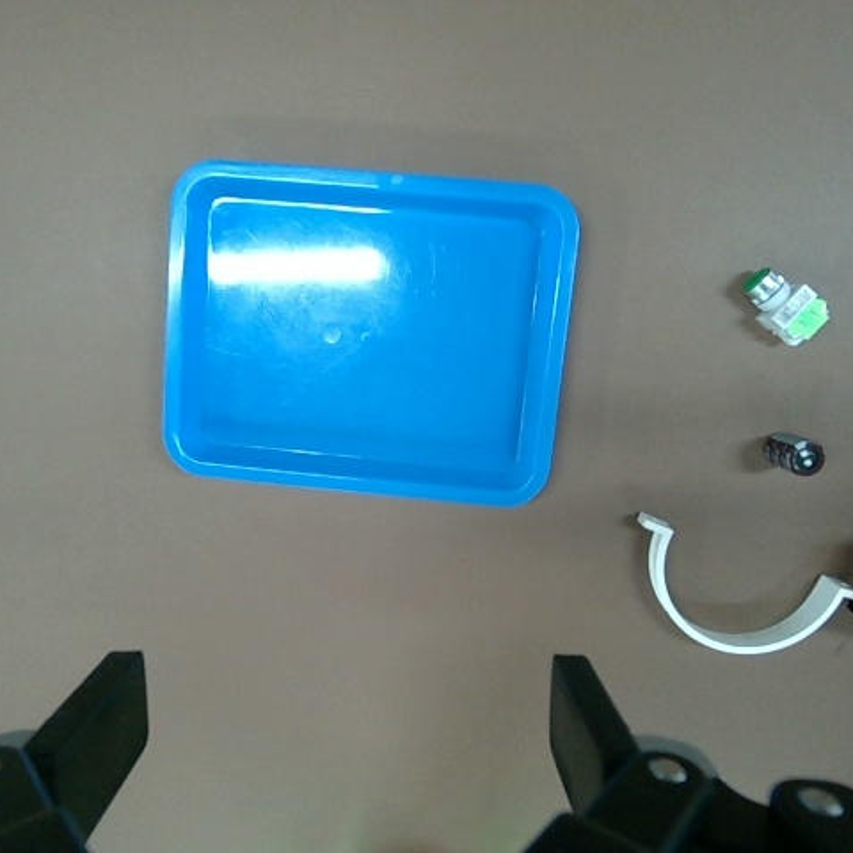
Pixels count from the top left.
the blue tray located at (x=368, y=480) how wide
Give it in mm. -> 334 millimeters
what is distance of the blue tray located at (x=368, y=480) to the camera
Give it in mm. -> 590 millimeters
